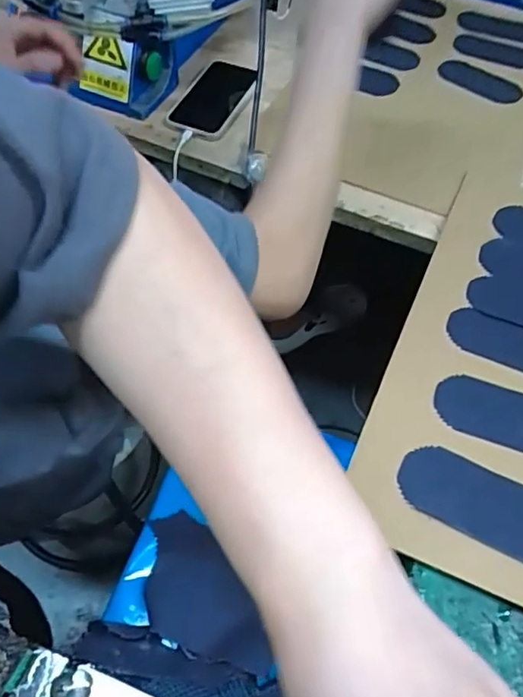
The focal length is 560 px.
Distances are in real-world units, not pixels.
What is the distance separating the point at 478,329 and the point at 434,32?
0.616 metres

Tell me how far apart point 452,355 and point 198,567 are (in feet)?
0.992

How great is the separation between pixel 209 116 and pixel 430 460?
0.640 meters

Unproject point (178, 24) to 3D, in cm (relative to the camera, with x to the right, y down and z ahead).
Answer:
(-9.7, -38.1, 67.0)

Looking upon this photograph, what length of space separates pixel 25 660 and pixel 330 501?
0.160 m

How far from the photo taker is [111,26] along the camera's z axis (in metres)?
0.663

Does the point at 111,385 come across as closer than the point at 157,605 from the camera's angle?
Yes

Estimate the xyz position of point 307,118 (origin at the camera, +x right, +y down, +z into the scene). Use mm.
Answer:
(39, -193, 476)

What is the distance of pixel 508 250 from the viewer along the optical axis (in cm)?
63.6

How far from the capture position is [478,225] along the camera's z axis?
64.9 centimetres

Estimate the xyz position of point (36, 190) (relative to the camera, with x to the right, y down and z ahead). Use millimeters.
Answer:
(-80, -56, 202)

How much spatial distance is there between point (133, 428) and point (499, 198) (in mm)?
565

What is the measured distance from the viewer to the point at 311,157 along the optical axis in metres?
0.465

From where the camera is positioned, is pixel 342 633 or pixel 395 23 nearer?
pixel 342 633

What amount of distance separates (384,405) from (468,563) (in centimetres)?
14.3

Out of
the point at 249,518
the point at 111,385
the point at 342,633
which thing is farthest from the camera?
the point at 111,385

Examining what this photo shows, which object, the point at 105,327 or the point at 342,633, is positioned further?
the point at 105,327

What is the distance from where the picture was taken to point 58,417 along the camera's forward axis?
61.5cm

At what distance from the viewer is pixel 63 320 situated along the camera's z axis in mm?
230

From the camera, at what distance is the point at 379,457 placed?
44.2 cm

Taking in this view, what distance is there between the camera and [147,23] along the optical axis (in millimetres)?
652

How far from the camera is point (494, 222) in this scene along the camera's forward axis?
2.171ft

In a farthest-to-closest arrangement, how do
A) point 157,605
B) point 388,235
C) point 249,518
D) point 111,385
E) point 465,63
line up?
point 465,63 > point 388,235 > point 157,605 > point 111,385 > point 249,518
